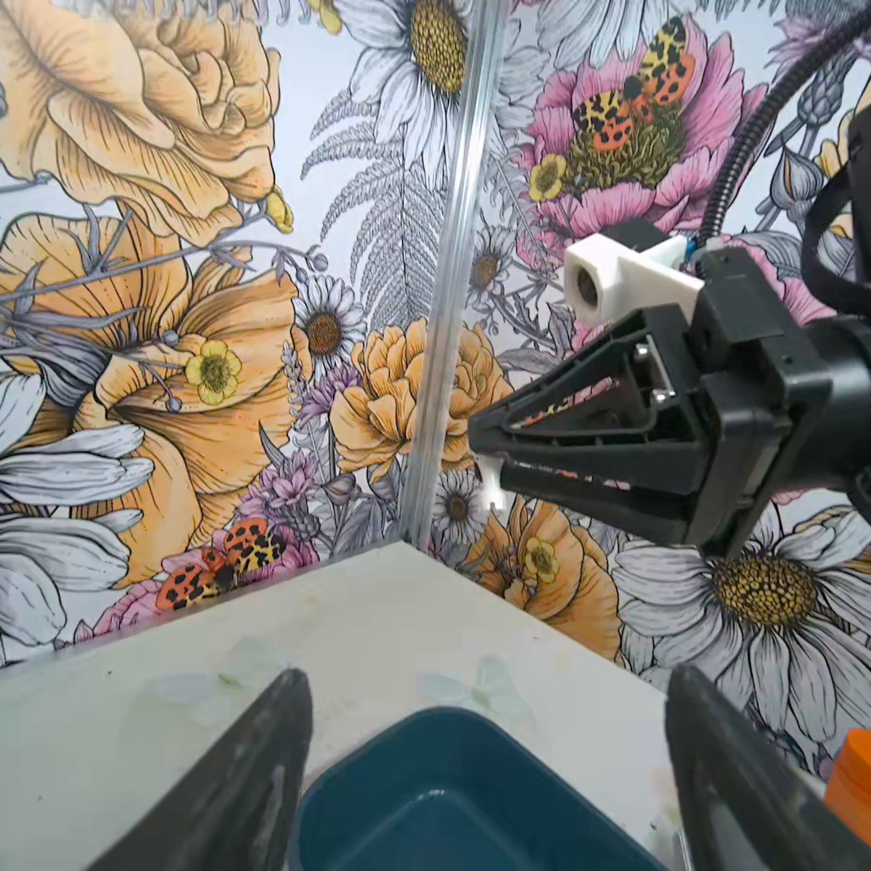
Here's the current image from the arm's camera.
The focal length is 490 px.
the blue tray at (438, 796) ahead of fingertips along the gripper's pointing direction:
15.7 centimetres
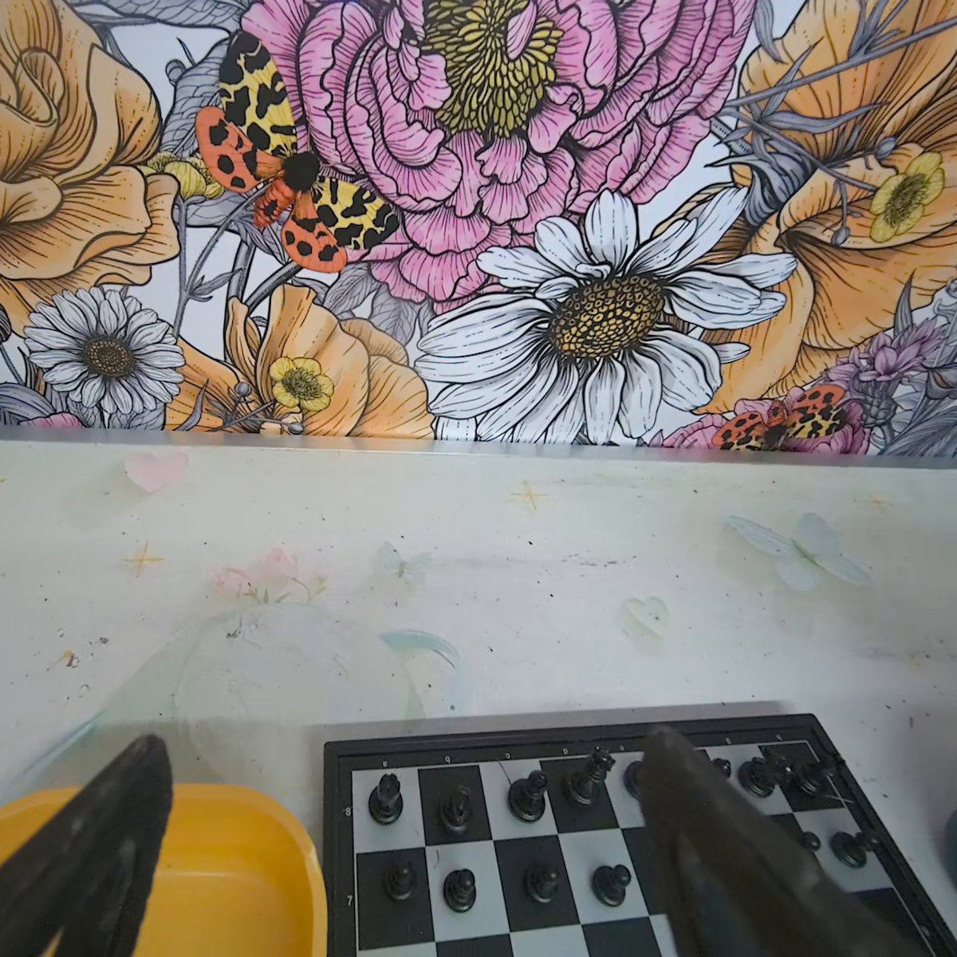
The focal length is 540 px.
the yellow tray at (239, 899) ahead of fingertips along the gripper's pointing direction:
8.2 centimetres
